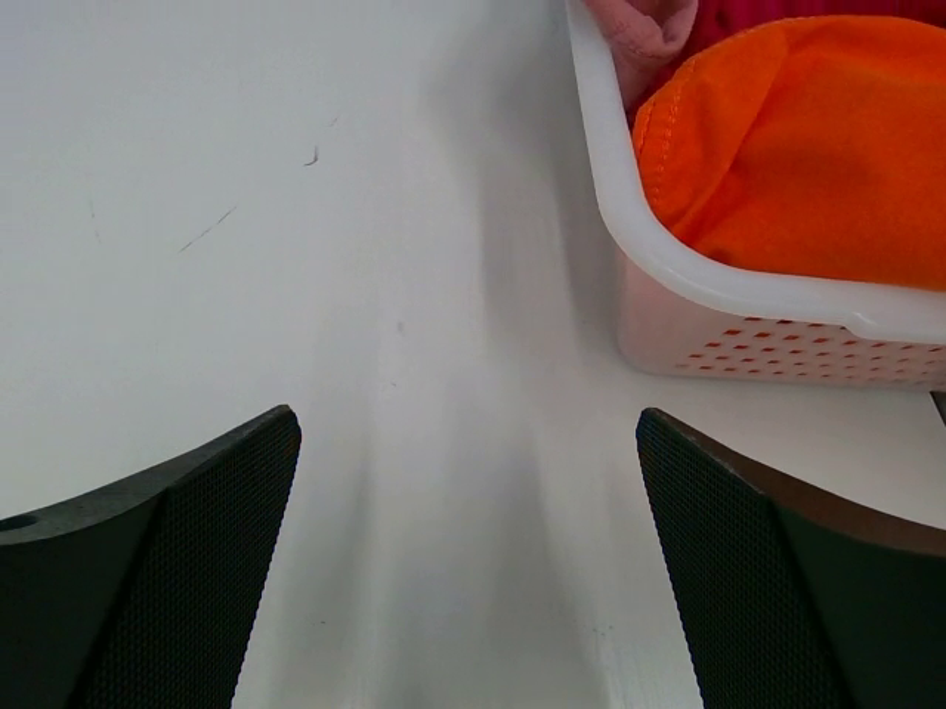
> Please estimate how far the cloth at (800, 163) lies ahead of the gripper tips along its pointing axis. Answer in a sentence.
Measured along the approach axis, the fingertips are short of the cloth at (800, 163) by 5.5 cm.
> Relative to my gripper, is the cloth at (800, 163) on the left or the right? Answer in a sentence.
With respect to the fingers, the cloth at (800, 163) is located on the right.
